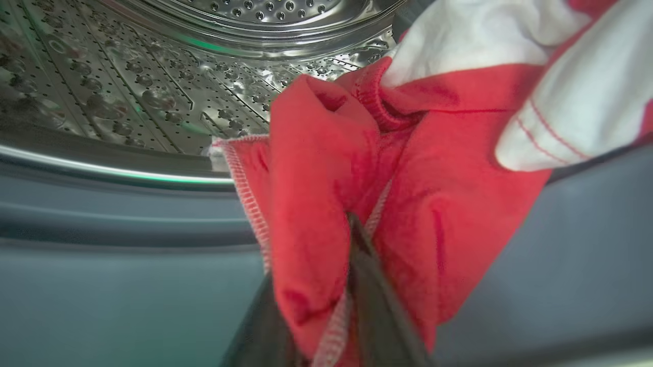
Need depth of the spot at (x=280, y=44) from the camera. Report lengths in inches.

Estimated at 13.1 in.

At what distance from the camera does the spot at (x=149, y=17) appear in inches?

I'd estimate 11.2 in.

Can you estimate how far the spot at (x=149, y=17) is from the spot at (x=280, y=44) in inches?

6.3 in

